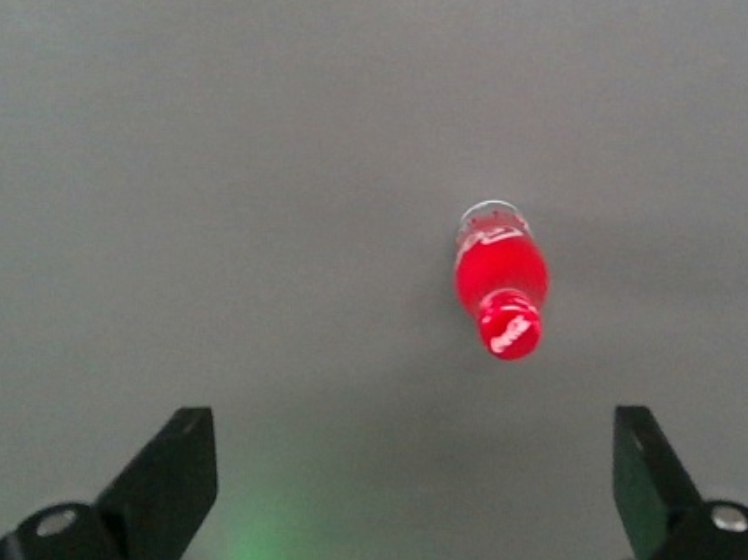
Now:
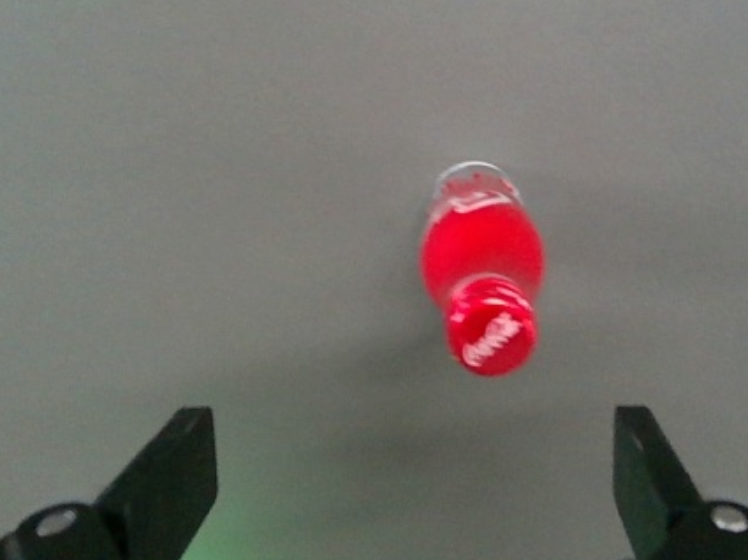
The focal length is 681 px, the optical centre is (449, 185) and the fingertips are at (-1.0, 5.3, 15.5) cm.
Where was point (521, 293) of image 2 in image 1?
[531, 302]
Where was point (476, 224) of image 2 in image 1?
[496, 251]
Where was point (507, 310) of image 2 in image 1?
[521, 314]
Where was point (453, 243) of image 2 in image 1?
[479, 267]
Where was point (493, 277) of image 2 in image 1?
[510, 291]
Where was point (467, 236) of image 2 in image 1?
[489, 261]
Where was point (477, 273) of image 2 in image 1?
[498, 289]
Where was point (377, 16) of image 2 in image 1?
[412, 86]
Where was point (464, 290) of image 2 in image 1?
[489, 301]
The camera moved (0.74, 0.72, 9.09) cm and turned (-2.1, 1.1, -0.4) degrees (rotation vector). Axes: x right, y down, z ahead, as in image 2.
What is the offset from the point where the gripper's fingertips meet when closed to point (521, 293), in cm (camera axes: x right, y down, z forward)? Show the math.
Match in image 1: (531, 302)
Lens distortion: small
Without the rotation = (531, 302) rotated by (2.1, -1.1, 0.4) degrees = (517, 277)
Disparity in y = 277 − 293 = -16 px
Pixels from centre = 277 − 185 = 92 px
Depth = (focal length × move down − pixels from centre × move ahead) / disparity = (681 × 0.72 − 92 × 9.09) / (-16) = (490.32 − 836.28) / (-16) = -345.96 / (-16) = 21.6 cm
Right of the camera = (x − centre x) × depth / focal length = (521 − 449) × 21.6 / 681 = 2.3 cm
Down from the camera = (y − centre y) × depth / focal length = (293 − 185) × 21.6 / 681 = 3.4 cm
From the fingertips = (right, down, depth) − fingertips = (2.3, 3.4, 21.6) − (-1.0, 5.3, 15.5) = (3.3, -1.9, 6.1) cm
Would the fingertips close on that exact spot? no
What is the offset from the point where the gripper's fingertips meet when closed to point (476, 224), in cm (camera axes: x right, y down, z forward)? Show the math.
Match in image 1: (496, 251)
Lens distortion: small
Without the rotation = (496, 251) rotated by (2.1, -1.1, 0.4) degrees = (482, 226)
Disparity in x = 482 − 476 = 6 px, too small to triangulate
Depth ≈ 25.6 cm
Right of the camera = (x − centre x) × depth / focal length = (476 − 449) × 25.6 / 681 = 1.0 cm
Down from the camera = (y − centre y) × depth / focal length = (224 − 185) × 25.6 / 681 = 1.5 cm
From the fingertips = (right, down, depth) − fingertips = (1.0, 1.5, 25.6) − (-1.0, 5.3, 15.5) = (2.0, -3.8, 10.1) cm
Would the fingertips close on that exact spot? no
